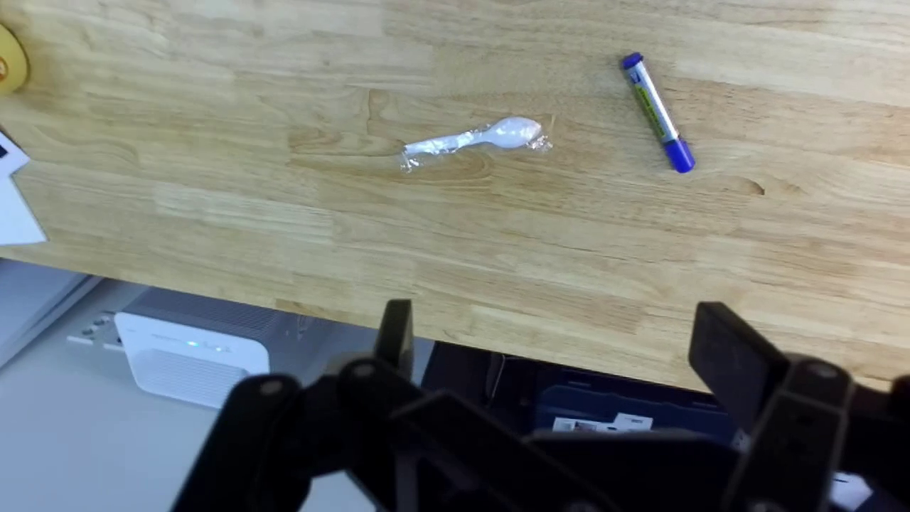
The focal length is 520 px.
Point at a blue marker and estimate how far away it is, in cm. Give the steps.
Location: (677, 151)
Opposite edges: (630, 55), (688, 171)
Size in the image = √((688 − 630)² + (171 − 55)²) = 130 px
Actual size ≈ 12.8 cm
Depth = focal length × actual size / size in the image = 520 × 12.8 / 130 = 51.2 cm
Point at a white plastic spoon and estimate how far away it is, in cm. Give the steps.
Location: (513, 132)
Opposite edges: (430, 138), (541, 130)
Size in the image = √((541 − 430)² + (138 − 130)²) = 111 px
Actual size ≈ 11.9 cm
Depth = focal length × actual size / size in the image = 520 × 11.9 / 111 = 55.7 cm
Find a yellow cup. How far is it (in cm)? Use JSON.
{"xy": [14, 62], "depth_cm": 59.4}
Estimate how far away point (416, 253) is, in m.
0.646
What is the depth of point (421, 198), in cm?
60.6
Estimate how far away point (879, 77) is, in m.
0.464
